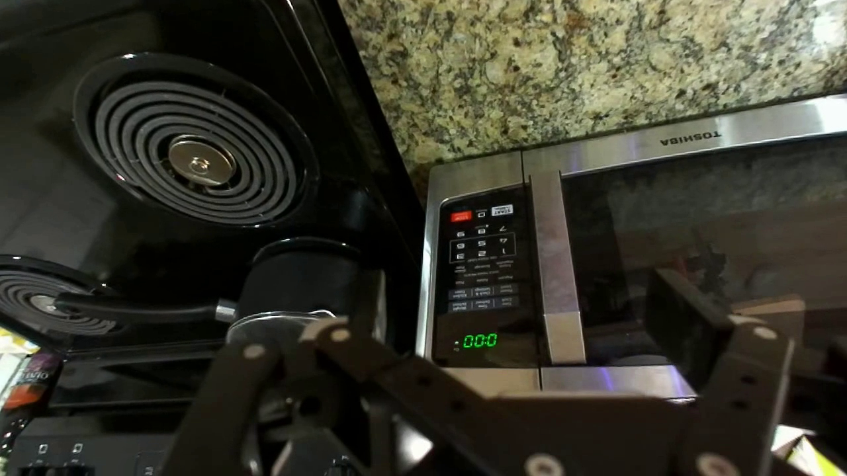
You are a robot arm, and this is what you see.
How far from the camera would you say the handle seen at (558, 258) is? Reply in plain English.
The handle seen at (558, 258) is at a depth of 16 inches.
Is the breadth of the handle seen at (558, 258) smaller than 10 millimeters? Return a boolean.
false
